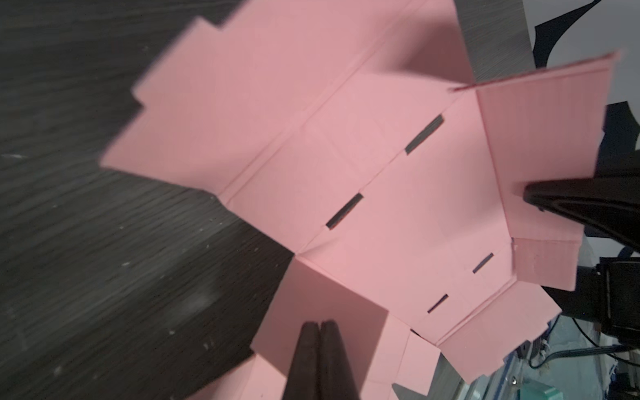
How far off is the spot at (611, 191) from the spot at (482, 110) (centimeters)?
=> 6.7 cm
How far off is the spot at (305, 126) from the spot at (391, 77) (centimeters)?
=> 3.4 cm
How far off is the spot at (555, 21) from the spot at (89, 310) (centimeters)?
=> 71.1 cm
What's the camera's distance to the spot at (482, 110) (centimeters)?
=> 11.8 cm
